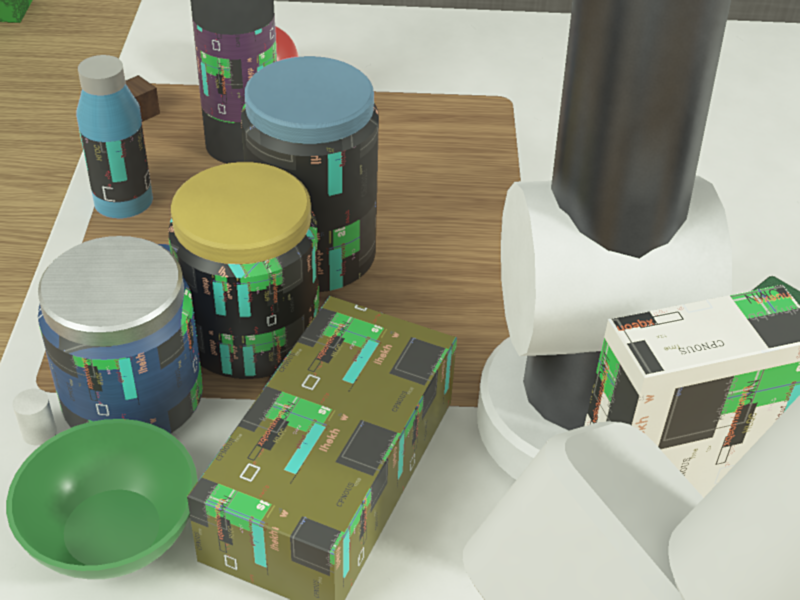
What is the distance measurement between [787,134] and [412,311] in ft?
1.260

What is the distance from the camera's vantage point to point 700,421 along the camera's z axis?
0.517 meters

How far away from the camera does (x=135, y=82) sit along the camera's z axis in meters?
0.916

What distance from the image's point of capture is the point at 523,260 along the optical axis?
0.585m

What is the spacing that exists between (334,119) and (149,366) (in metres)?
0.186

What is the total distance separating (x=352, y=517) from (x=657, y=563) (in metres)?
0.257

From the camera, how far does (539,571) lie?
1.185ft

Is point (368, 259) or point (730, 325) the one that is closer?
point (730, 325)

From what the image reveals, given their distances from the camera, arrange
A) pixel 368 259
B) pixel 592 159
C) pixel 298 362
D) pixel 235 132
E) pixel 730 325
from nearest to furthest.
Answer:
1. pixel 730 325
2. pixel 592 159
3. pixel 298 362
4. pixel 368 259
5. pixel 235 132

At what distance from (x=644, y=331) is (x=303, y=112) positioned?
28.4 centimetres

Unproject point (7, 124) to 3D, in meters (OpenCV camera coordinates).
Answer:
(-0.702, -0.314, 2.023)

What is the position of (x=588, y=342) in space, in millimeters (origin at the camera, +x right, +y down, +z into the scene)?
(97, 22, 584)

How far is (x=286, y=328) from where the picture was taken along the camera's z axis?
0.693 m

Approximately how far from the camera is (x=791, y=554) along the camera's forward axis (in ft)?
0.985

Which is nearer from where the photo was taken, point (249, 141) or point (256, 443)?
point (256, 443)

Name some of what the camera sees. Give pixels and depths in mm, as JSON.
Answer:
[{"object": "jar", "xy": [322, 151], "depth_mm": 693}]

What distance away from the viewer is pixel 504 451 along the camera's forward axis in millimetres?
657

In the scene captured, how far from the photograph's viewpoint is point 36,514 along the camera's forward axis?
0.618 meters
